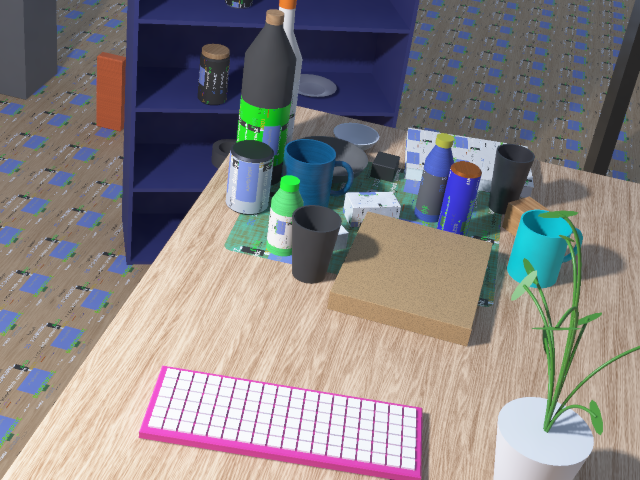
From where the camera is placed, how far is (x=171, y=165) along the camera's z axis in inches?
119.72

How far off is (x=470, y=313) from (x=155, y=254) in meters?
1.697

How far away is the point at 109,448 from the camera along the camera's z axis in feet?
4.208

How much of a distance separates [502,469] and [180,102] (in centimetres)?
180.4

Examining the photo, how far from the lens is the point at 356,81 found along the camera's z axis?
309.2 cm

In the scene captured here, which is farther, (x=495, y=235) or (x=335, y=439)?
(x=495, y=235)

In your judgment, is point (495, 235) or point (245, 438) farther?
point (495, 235)

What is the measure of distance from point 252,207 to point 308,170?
0.377ft

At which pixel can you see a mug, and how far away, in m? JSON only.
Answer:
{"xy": [540, 247], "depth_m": 1.654}

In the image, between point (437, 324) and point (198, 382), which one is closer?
point (198, 382)

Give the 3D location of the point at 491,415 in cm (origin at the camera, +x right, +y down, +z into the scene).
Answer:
(23.6, 24.2, 142.4)

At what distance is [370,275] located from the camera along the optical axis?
1.607 meters

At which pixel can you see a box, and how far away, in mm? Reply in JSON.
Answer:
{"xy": [412, 278], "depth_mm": 1615}

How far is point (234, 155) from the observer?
171.7 cm

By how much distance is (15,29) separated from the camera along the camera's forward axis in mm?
3673

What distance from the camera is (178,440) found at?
1297 mm

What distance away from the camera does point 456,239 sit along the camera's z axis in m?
1.726

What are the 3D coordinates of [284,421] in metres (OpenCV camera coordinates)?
(-0.046, 0.235, 1.338)

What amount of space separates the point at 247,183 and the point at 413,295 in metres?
0.353
